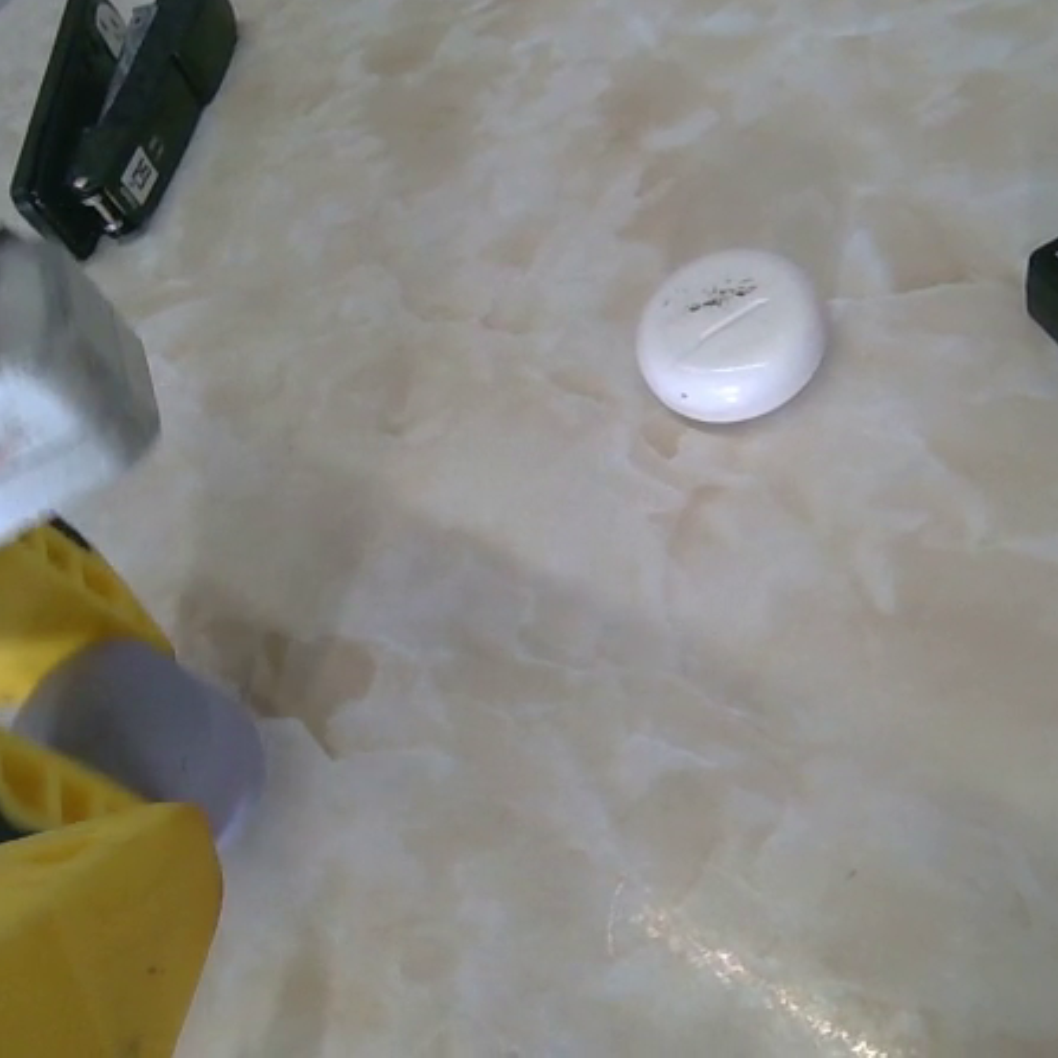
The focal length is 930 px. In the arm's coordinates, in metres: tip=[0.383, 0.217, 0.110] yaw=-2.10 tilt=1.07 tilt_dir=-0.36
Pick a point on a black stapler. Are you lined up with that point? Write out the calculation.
Black stapler: pixel (124, 93)
Where the gripper would land, going straight down: (824, 973)
Error right in the image ≈ -0.249 m
Error up in the image ≈ 0.331 m
Image right, in the arm's axes = (cos(yaw), sin(yaw)) = (cos(-2.10), sin(-2.10)) = (-0.505, -0.863)
Image up, in the arm's axes = (-sin(yaw), cos(yaw)) = (0.863, -0.505)
Move = error right × image right + error up × image up = -0.249 × (-0.505, -0.863) + 0.331 × (0.863, -0.505) = (0.411, 0.048) m
New position = tip + move = (0.383, 0.217) + (0.411, 0.048) = (0.794, 0.265) m
Distance to move = √(0.411² + 0.048²) = 0.414 m
Lined up (within 0.02 m)? 0.414 ≥ 0.02, so no
